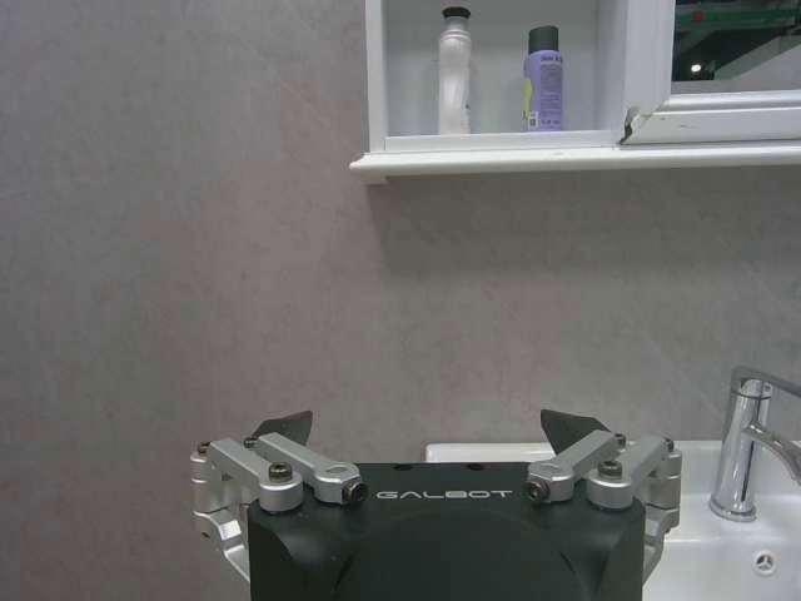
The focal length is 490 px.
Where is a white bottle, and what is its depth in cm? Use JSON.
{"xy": [454, 40], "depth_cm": 55.9}
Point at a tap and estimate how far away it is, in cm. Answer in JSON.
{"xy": [755, 387], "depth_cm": 57.9}
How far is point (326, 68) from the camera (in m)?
0.641
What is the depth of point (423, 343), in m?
0.688
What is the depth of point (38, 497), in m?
0.757
